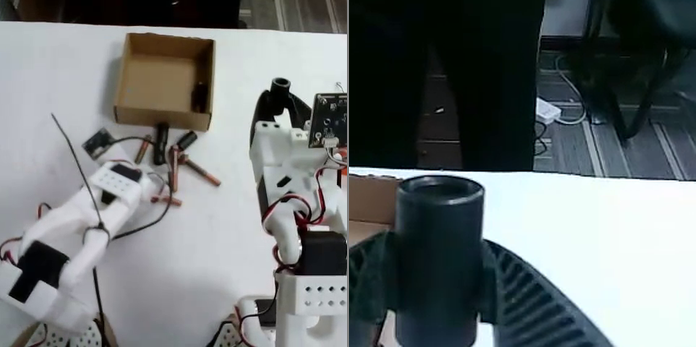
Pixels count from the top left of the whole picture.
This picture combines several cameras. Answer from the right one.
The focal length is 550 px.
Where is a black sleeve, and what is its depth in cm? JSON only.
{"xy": [440, 244], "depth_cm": 11.8}
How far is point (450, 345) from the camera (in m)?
0.128
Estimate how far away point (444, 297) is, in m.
0.123
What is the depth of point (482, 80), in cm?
92.4
